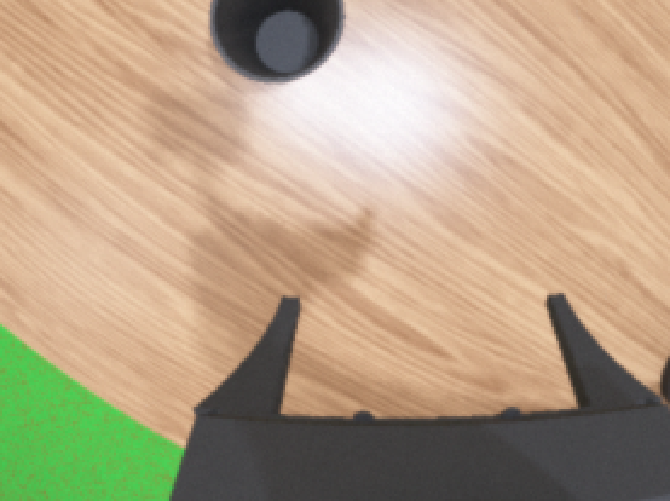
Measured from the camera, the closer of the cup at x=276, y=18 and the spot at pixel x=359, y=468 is the spot at pixel x=359, y=468.
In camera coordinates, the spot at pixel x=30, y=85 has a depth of 36 centimetres.
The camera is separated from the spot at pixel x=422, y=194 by 39 centimetres.
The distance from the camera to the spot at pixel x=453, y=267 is 41 centimetres.
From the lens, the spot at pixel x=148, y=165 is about 38 centimetres away.
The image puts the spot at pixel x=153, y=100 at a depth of 37 centimetres.
